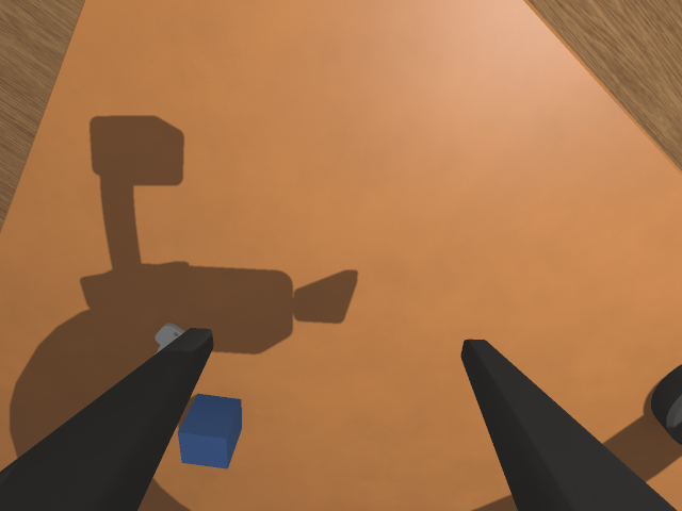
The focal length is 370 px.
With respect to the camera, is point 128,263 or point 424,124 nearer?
point 424,124

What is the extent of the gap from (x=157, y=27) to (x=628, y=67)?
3.920 ft

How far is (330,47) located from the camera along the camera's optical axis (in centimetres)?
19.6

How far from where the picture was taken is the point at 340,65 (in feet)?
0.654

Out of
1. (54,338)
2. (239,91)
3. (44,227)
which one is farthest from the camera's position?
(54,338)

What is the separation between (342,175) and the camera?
227mm

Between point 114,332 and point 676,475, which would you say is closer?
point 114,332

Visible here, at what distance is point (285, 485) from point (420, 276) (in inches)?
10.79

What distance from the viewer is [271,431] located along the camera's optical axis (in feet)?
1.113

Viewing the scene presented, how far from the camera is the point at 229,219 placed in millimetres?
245

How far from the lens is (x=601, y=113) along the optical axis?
0.661 feet

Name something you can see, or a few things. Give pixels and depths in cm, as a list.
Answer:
- cube [210, 431]: 29.2 cm
- key [167, 334]: 29.0 cm

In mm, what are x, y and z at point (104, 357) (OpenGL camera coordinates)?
(-197, -85, -310)

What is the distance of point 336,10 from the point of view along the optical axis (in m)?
0.188

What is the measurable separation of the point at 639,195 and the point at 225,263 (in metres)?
0.265

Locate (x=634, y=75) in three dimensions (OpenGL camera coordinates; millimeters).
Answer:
(766, 471, -968)

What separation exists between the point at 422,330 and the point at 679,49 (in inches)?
46.54

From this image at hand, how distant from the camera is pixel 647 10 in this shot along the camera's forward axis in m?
0.904
